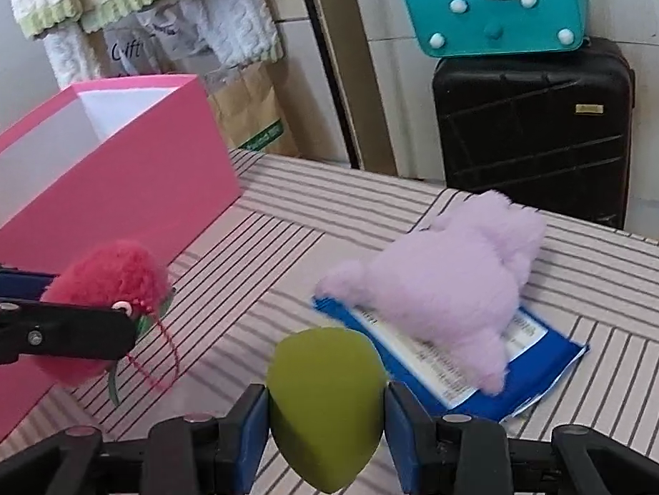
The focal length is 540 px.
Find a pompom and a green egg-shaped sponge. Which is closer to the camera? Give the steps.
Pompom: at (119, 270), depth ≈ 19.1 cm
Green egg-shaped sponge: at (326, 380), depth ≈ 13.9 cm
Compare the depths: 13.9 < 19.1
Closer: green egg-shaped sponge
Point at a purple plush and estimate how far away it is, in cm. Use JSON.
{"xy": [449, 282], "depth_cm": 24.5}
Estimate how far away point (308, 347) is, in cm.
14.3
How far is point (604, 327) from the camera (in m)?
0.254
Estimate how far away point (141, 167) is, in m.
0.346
